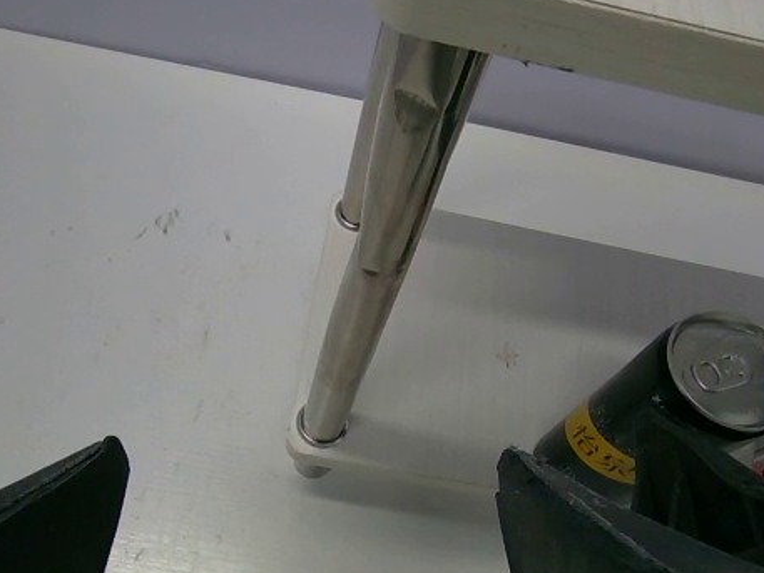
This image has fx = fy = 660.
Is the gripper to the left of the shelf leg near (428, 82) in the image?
yes
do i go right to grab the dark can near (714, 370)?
yes
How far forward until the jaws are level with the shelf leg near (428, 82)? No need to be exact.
about 0.07 m
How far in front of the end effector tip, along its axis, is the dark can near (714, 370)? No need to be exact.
about 0.09 m
